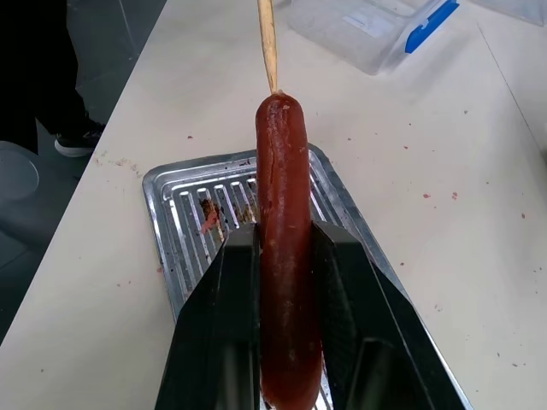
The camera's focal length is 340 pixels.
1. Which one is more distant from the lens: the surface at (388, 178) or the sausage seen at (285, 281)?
surface at (388, 178)
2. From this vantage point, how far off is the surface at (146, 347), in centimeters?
18.5
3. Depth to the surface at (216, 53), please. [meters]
0.338
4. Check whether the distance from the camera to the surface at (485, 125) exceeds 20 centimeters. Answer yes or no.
yes
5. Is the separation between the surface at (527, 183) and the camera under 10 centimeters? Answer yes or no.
no
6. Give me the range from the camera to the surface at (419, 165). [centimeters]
29.5
